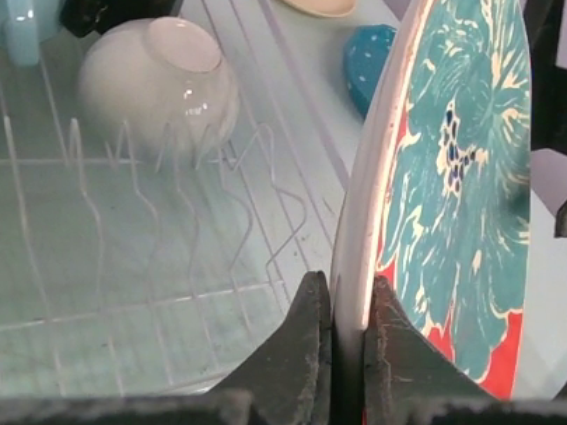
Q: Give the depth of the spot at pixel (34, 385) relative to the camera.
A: About 0.359 m from the camera.
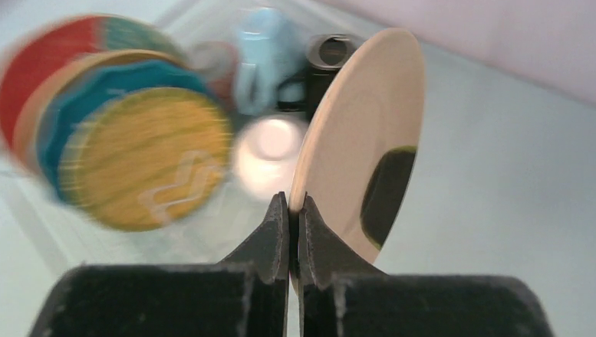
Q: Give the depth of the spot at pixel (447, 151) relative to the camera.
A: About 0.436 m from the camera.
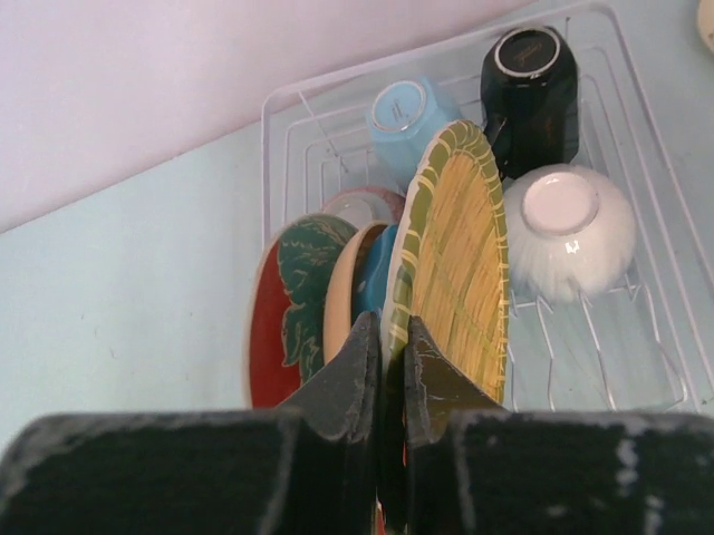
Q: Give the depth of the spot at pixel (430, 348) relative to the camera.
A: About 0.112 m from the camera.
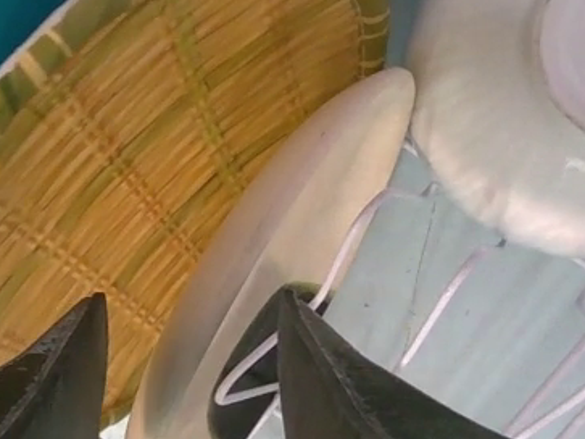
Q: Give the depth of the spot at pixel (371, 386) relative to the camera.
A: About 0.098 m from the camera.
